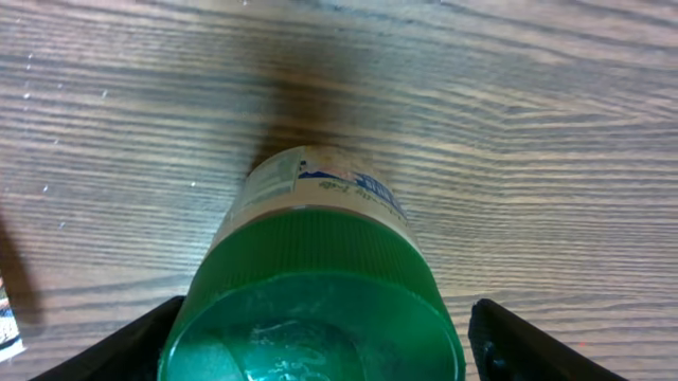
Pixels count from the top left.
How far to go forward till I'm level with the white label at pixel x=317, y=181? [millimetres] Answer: 15
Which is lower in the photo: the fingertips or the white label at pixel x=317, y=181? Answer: the fingertips
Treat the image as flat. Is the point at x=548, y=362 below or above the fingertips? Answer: below
